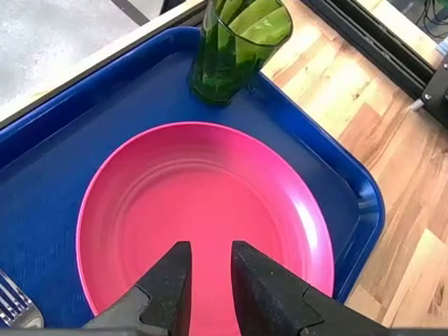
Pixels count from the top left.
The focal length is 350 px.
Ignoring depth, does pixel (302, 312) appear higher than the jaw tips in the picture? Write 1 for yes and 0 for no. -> 0.
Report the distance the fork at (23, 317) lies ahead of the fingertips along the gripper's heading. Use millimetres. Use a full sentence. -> Ignoring sideways offset, the fork at (23, 317) is ahead of the fingertips along the approach axis by 137mm.
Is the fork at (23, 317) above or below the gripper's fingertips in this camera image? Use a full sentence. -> The fork at (23, 317) appears below the gripper's fingertips in the camera image.
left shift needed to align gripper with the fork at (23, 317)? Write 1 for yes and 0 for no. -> 1
